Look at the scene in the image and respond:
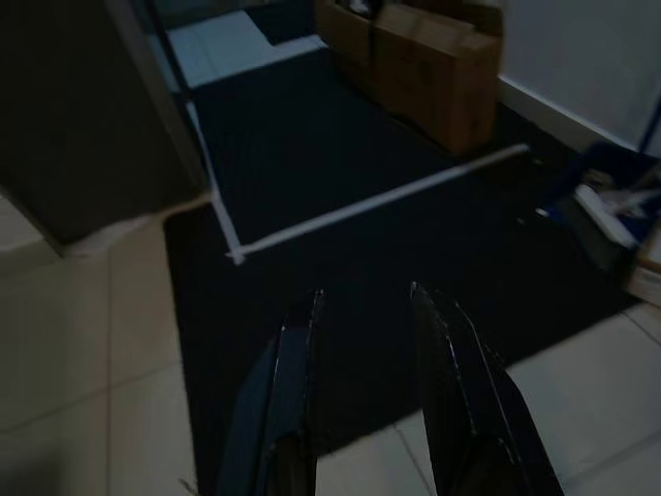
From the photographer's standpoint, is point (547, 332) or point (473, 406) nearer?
point (473, 406)

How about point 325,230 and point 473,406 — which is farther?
point 325,230

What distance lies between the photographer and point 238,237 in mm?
1198

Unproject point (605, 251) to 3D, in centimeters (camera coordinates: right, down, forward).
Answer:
(60.6, 0.9, 94.3)

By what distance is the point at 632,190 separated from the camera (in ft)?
3.332

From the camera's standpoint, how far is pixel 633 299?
0.893 meters

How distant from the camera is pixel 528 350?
2.798 feet

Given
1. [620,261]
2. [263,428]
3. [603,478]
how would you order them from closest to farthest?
[263,428] → [603,478] → [620,261]

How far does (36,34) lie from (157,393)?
82.5cm

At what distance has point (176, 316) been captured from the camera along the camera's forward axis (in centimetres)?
103.7

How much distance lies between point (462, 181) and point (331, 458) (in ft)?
2.686

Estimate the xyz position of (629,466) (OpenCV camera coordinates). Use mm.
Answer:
(485, 360, 696)

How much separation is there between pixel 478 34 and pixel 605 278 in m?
0.705

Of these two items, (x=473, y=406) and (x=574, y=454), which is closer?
(x=473, y=406)

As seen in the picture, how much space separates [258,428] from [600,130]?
4.416 feet

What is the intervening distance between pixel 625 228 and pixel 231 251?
947 mm

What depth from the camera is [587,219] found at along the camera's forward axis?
0.997m

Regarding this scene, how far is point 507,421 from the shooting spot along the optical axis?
66mm

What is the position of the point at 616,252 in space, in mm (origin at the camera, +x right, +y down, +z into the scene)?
(614, 11, 920)

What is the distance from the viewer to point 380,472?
0.742 meters

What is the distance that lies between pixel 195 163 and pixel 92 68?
362mm

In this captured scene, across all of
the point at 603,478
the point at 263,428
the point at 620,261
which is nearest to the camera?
the point at 263,428

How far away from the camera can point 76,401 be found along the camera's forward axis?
92.3cm
